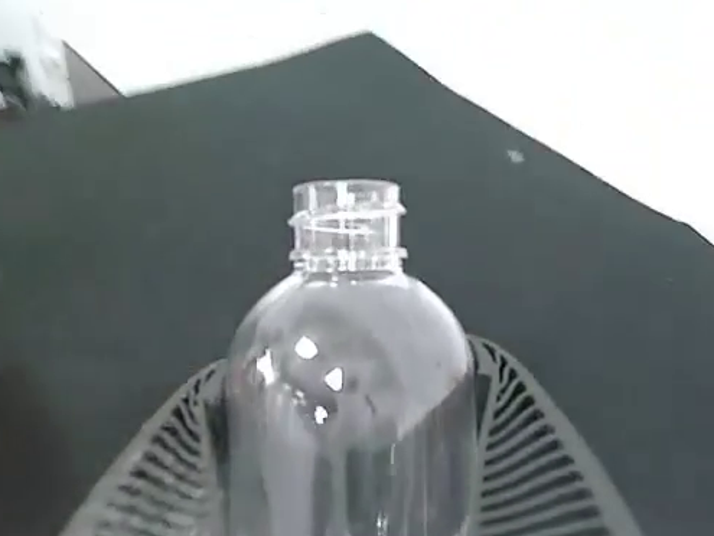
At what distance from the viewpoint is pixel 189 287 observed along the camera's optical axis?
314mm

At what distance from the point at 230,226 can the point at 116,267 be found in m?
0.06

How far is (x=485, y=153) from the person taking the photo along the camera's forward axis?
0.36 m

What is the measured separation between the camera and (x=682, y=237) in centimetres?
32.2

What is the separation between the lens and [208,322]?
300mm

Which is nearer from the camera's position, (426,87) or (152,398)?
(152,398)

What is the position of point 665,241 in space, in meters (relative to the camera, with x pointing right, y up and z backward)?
(0.152, 0.013, -0.318)

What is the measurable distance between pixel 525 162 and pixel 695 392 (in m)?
0.15

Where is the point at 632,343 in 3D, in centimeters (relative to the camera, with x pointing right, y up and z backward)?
(12.1, -3.3, -28.3)

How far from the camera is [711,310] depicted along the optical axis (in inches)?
11.34

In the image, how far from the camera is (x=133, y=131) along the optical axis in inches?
14.86

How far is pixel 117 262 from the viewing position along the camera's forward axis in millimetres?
322

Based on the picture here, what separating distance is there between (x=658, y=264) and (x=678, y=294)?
0.02 meters

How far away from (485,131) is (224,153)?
0.15m

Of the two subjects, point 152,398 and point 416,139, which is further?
point 416,139

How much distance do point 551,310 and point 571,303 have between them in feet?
0.03

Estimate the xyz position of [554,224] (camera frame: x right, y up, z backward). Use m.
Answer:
(0.100, 0.022, -0.327)

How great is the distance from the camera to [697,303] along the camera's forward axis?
0.953 ft

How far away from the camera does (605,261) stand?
1.011ft

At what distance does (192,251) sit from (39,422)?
0.11 m
